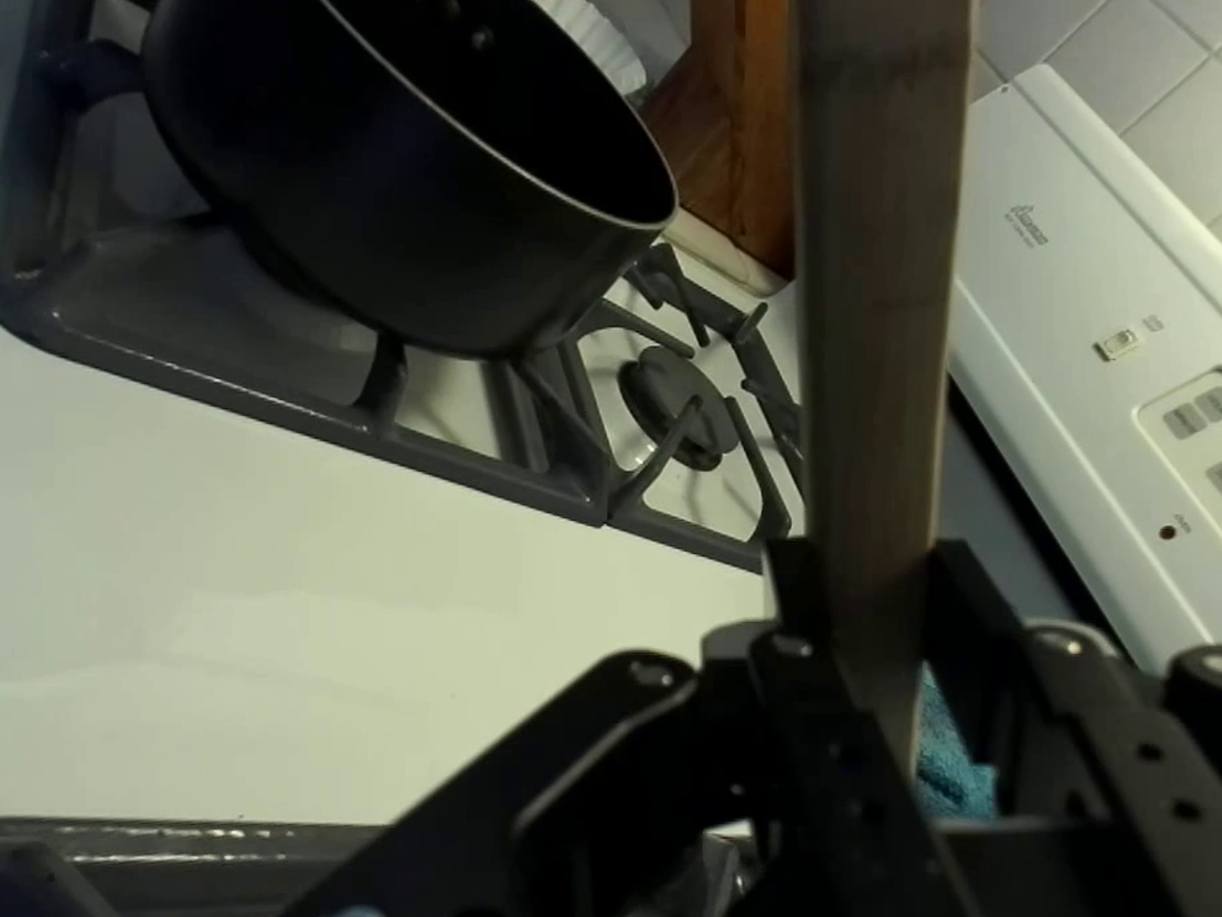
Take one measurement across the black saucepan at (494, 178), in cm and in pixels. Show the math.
True size ≈ 18.4 cm
Endpoints: (190, 178), (671, 178)
Size in pixels = 671 − 190 = 481 px
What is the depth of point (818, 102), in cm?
11.7
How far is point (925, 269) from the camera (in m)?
0.128
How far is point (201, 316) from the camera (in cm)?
33.0
